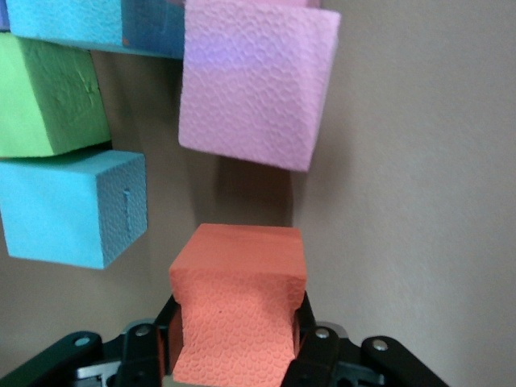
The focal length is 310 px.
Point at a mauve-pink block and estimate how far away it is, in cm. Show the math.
Position in the image: (259, 60)
Endpoints: (184, 74), (325, 92)
Span in the image = sqrt((325 - 184)^2 + (92 - 74)^2) = 142 px
True span ≈ 5.8 cm
Distance from the camera = focal length * true span / span in the image = 310 * 5.8 / 142 = 12.7 cm
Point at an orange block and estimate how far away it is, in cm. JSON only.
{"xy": [239, 276], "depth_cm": 12.9}
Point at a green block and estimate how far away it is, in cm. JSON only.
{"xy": [52, 114], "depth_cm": 16.4}
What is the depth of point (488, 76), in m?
0.16
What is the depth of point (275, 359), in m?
0.14
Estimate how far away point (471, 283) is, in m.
0.19
